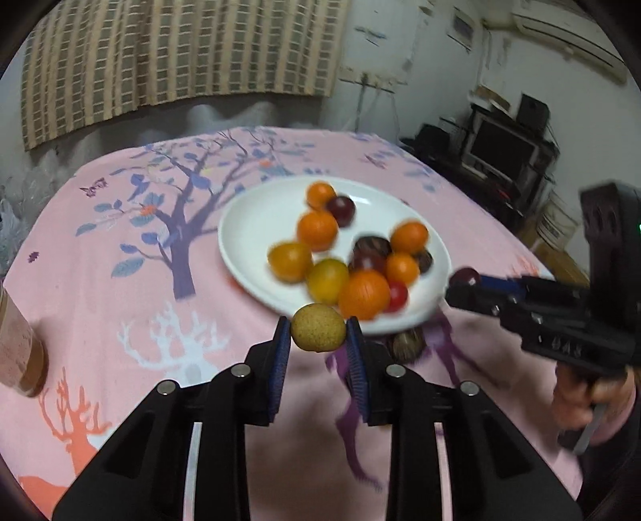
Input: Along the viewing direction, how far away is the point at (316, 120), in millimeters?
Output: 1038 mm from the camera.
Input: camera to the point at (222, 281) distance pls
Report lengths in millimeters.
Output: Close to 219 mm.
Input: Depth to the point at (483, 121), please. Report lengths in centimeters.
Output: Around 108 cm.
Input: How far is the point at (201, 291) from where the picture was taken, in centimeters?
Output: It's roughly 21 cm from the lens.
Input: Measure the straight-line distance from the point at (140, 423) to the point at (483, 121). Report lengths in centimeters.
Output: ~177 cm
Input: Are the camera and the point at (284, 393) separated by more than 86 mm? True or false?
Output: True
